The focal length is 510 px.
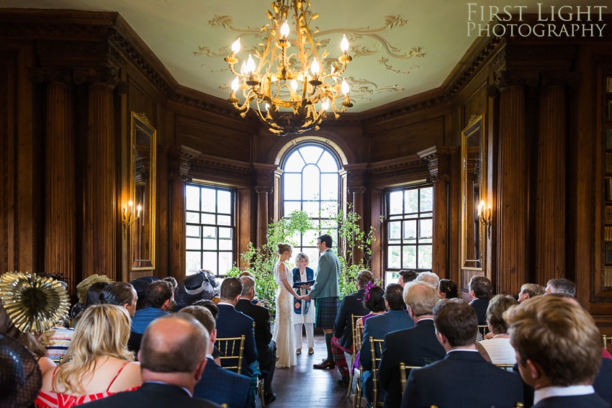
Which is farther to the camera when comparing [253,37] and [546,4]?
[253,37]

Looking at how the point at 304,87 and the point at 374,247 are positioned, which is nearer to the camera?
the point at 304,87

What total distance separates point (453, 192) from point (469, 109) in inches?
53.6

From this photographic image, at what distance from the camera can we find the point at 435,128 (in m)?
8.83

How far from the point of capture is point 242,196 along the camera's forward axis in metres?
10.2

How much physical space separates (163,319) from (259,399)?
3841mm

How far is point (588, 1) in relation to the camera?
5.51 metres

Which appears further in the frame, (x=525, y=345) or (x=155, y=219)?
(x=155, y=219)

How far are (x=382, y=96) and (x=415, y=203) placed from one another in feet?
6.75

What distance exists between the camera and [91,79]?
5.81m

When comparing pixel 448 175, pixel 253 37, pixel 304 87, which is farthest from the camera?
pixel 448 175

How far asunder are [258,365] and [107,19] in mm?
4138

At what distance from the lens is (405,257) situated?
9648 mm

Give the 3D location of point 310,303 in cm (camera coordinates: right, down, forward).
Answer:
(6, 136, 705)

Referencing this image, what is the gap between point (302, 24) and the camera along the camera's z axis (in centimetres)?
464

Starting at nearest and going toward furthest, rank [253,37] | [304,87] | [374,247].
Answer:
1. [304,87]
2. [253,37]
3. [374,247]

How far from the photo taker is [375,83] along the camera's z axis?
336 inches

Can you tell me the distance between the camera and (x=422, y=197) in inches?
373

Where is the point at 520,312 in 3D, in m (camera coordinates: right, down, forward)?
(0.63, 0.32, 1.50)

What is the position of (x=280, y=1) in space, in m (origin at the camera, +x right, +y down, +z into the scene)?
(-0.24, -1.89, 4.79)

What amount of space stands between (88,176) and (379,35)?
13.0 feet

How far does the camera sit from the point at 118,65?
242 inches

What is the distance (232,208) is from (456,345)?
8.32 meters
